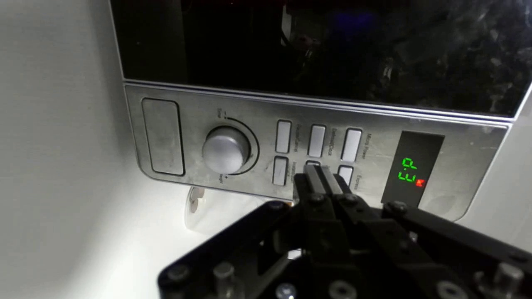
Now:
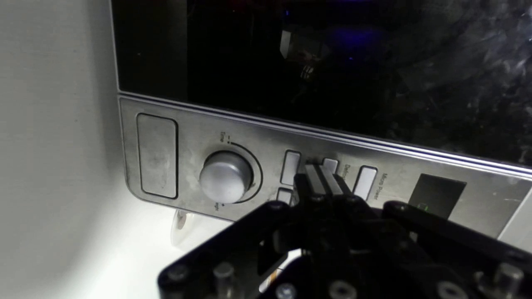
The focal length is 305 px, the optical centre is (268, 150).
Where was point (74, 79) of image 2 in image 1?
[83, 71]
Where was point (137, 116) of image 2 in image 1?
[142, 101]
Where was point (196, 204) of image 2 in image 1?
[202, 179]
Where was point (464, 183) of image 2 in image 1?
[443, 136]
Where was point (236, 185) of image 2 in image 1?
[236, 156]
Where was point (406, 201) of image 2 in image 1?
[391, 159]
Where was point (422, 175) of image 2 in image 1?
[403, 132]
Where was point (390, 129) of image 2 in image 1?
[369, 91]
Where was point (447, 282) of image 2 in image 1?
on the gripper
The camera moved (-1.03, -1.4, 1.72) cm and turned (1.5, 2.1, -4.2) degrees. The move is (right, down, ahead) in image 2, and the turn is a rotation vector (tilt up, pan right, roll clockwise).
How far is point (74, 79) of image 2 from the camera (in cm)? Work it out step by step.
Same point in image 1: (83, 71)
Lens distortion: small
Without the rotation = (83, 71) rotated by (-1.5, -2.1, 4.2) degrees = (75, 64)
Shift in y = 64 − 79 = -15 px
Pixels from centre = 64 − 150 = -86 px
Depth = (focal length × move down − pixels from centre × move ahead) / shift = (305 × (-1.4) − (-86) × 1.72) / (-15) = (-427 − (-147.92)) / (-15) = -279.08 / (-15) = 18.6 cm
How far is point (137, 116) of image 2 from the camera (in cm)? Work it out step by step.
Same point in image 1: (142, 101)
Lens distortion: small
Without the rotation = (142, 101) rotated by (-1.5, -2.1, 4.2) degrees = (133, 99)
Shift in y = 99 − 116 = -17 px
Pixels from centre = 99 − 150 = -51 px
Depth = (focal length × move down − pixels from centre × move ahead) / shift = (305 × (-1.4) − (-51) × 1.72) / (-17) = (-427 − (-87.72)) / (-17) = -339.28 / (-17) = 20.0 cm
